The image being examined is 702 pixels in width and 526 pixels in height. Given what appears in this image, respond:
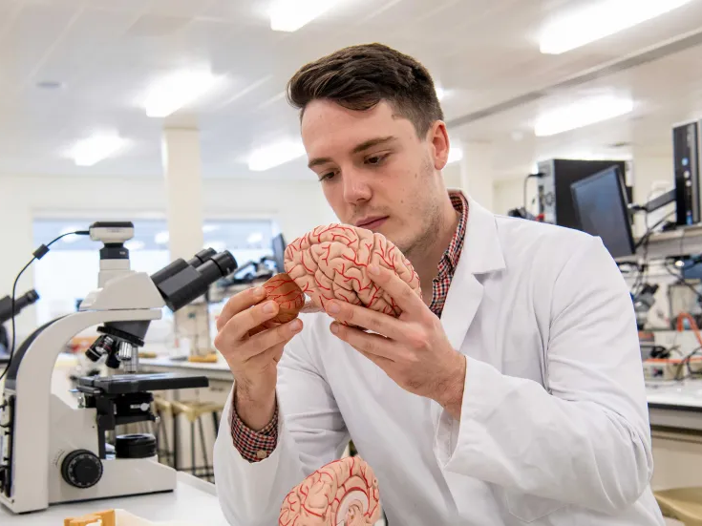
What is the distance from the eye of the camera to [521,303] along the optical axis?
4.24 feet

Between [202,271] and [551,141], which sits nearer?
[202,271]

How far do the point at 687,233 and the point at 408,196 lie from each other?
8.22 feet

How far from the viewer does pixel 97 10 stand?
16.5 ft

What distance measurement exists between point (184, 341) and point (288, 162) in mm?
4155

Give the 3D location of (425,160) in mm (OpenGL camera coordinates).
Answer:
(127, 174, -1348)

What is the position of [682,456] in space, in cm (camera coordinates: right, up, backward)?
(109, -64, -260)

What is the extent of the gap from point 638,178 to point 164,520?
10.2 metres

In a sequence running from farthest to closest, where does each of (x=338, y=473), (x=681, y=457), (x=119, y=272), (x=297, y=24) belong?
(x=297, y=24), (x=681, y=457), (x=119, y=272), (x=338, y=473)

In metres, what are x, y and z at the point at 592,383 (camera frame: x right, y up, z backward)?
(0.34, -0.17, -1.11)

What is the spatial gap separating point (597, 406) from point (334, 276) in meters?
0.40

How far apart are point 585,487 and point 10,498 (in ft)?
4.03

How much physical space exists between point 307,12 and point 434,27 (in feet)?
3.19

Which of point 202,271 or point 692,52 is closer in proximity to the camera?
point 202,271

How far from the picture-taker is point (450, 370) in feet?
3.25

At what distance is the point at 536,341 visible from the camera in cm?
128

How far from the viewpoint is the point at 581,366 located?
1126 mm

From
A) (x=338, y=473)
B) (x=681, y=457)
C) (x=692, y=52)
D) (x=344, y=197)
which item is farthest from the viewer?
(x=692, y=52)

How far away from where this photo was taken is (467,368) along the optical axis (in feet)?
3.30

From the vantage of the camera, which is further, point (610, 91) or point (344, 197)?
point (610, 91)

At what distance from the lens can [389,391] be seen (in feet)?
4.42

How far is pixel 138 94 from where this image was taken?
698cm

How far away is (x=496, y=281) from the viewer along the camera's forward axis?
1333 millimetres
